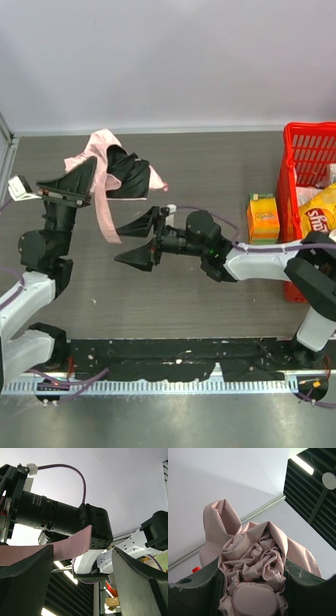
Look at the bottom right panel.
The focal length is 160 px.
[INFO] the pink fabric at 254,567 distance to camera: 9.5 cm
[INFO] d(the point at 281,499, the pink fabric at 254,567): 105.0 cm
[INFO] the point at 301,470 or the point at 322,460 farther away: the point at 301,470
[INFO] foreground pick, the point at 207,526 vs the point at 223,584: the point at 223,584
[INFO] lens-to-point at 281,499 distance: 109.4 cm
